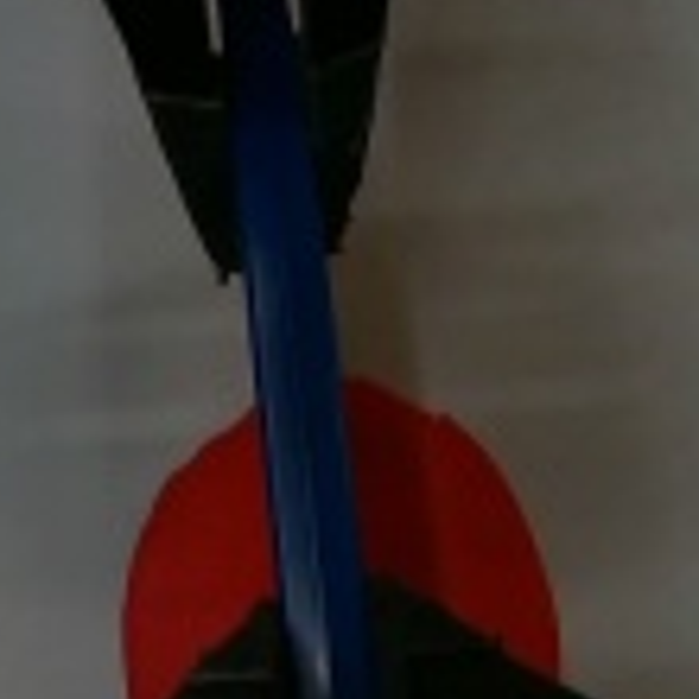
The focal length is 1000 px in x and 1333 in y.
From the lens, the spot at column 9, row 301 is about 25.0 cm away.
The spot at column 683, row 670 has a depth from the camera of 23.5 cm.
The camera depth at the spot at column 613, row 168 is 28.5 cm.
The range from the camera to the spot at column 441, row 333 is 25.9 cm.
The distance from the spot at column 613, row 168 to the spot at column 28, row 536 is 17.3 cm.
